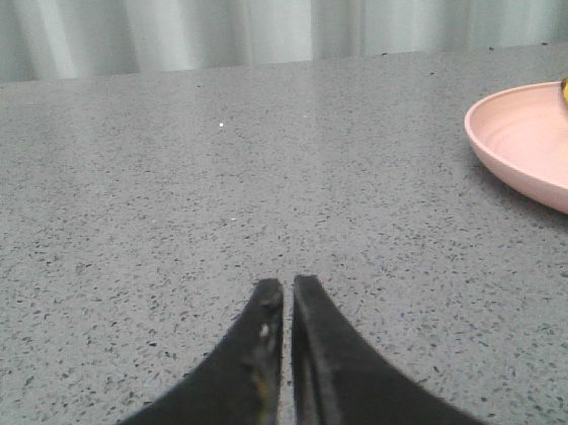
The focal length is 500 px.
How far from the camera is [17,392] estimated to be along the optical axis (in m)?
0.190

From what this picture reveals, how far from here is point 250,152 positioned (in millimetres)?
374

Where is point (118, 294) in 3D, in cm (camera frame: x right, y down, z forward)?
(-7.7, 3.9, 23.6)

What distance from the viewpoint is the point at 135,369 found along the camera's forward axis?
7.72 inches

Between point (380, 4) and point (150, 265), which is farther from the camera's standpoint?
point (380, 4)

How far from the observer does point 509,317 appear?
0.682 ft

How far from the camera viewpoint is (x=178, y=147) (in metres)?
0.393

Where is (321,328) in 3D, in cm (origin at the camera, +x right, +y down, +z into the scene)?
(0.7, 2.0, 8.8)

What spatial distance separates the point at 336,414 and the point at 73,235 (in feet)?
0.845

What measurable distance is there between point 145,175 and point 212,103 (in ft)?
0.529

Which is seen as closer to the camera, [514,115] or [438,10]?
[514,115]

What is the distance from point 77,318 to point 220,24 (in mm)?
474

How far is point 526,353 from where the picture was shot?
0.191 metres

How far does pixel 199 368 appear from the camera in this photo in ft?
0.247

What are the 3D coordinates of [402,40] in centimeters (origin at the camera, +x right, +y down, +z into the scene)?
(14.8, -21.5, 62.0)

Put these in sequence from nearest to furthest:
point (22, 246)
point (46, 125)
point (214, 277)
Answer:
point (214, 277) → point (22, 246) → point (46, 125)

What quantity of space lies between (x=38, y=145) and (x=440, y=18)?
469 mm

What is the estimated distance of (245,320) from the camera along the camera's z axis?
0.091 meters

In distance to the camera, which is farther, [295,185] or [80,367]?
[295,185]

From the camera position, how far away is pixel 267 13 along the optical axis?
1.969 feet

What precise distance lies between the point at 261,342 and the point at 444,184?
0.253 metres

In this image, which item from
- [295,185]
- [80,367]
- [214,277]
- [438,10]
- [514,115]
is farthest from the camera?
[438,10]

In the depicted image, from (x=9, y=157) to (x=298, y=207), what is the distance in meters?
0.247
